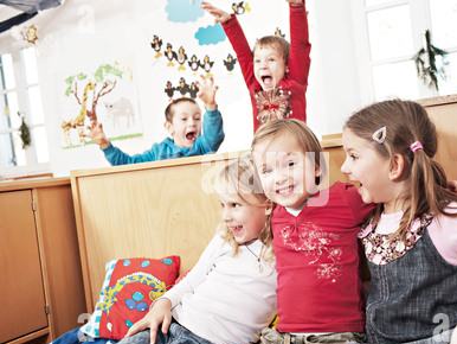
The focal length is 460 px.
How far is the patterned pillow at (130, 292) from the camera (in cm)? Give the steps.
Opposite edges: (81, 332), (180, 258)
Real size ≈ 32.6 cm
Size in the image = sqrt((180 - 81)^2 + (332 - 258)^2) = 124 px
Distance from the camera = focal length * real size / size in the image = 460 * 32.6 / 124 = 120.9 cm
